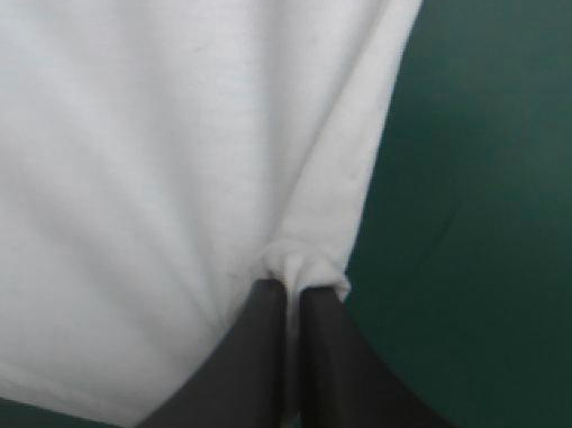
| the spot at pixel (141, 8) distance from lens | 6.4 inches |
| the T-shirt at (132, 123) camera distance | 6.6 inches |
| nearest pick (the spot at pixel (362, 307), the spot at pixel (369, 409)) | the spot at pixel (369, 409) |
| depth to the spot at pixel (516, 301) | 7.5 inches |
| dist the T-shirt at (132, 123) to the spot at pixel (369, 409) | 4.8 inches |
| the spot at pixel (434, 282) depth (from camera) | 7.6 inches |
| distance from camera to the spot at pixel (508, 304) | 7.5 inches |
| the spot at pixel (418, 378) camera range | 8.1 inches |
